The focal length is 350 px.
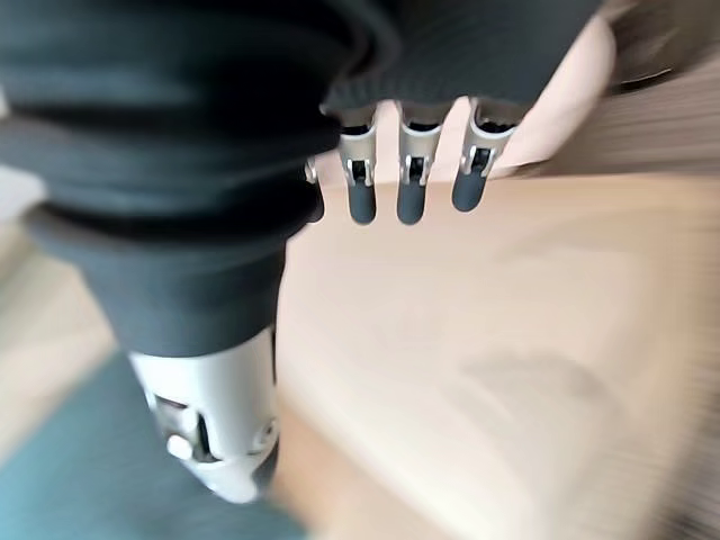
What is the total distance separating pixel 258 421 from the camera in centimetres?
7.8

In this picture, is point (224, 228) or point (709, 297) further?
point (709, 297)

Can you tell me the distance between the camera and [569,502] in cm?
18.3

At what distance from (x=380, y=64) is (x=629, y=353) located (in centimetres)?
20.3

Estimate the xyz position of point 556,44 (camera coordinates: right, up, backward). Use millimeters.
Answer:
(41, 47, -68)

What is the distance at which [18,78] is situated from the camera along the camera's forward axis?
38mm

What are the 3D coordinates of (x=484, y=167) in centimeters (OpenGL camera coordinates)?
(6.5, 5.4, -16.2)

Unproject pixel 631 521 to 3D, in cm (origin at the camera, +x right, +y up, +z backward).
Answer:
(14.6, -11.9, -17.6)

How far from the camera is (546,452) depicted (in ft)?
0.64

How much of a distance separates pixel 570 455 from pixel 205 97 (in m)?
0.23

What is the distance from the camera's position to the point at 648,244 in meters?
0.20

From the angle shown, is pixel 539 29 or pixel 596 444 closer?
pixel 539 29

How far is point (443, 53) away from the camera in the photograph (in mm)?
71

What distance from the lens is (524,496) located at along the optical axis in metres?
0.20

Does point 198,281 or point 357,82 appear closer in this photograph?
point 198,281

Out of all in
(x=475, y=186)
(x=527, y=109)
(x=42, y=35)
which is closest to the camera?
(x=42, y=35)

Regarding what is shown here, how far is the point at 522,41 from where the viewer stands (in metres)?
0.07

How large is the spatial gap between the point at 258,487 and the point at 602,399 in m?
0.19

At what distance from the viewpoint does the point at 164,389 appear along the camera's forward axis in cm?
6.6

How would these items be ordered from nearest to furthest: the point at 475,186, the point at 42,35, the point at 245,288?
the point at 42,35
the point at 245,288
the point at 475,186

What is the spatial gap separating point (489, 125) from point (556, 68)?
63 mm

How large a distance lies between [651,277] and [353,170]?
173 millimetres
